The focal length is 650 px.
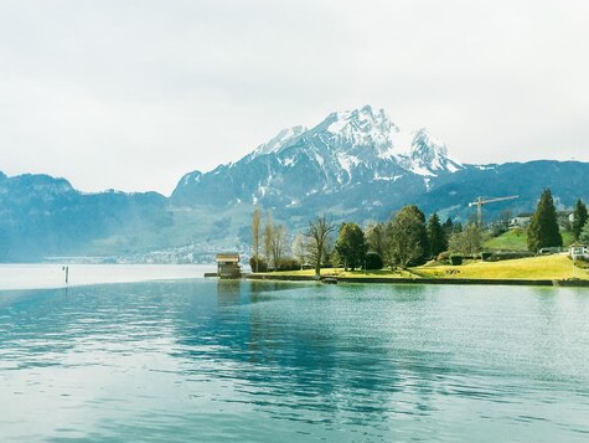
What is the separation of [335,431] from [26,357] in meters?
29.5

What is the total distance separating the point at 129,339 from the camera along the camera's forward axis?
58.8m

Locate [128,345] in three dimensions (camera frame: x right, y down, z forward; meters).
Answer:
(-14.16, 10.60, 54.21)

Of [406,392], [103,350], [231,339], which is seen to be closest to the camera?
[406,392]

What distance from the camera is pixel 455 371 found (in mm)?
42597

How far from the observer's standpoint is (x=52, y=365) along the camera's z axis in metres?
43.6

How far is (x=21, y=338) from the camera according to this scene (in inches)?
2362

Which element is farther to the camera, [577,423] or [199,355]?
[199,355]

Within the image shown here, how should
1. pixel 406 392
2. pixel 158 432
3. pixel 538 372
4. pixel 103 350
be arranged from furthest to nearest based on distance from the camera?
pixel 103 350, pixel 538 372, pixel 406 392, pixel 158 432

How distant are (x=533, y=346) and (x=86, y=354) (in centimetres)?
3681

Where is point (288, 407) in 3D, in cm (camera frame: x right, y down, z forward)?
(-31, 915, 3151)

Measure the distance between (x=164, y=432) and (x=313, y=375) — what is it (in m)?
15.3

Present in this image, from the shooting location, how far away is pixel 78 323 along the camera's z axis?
2935 inches

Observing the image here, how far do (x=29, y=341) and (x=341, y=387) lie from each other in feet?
111

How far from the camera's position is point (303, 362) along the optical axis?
45721mm

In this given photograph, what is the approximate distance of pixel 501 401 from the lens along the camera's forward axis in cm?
3357

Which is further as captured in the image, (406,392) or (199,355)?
(199,355)

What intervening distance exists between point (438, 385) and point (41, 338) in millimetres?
39145

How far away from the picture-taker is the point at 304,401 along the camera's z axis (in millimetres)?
32906

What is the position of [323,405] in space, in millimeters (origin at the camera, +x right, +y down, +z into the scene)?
(1414, 9172, 32105)

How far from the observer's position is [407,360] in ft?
155

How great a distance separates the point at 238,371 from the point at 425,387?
40.2 ft
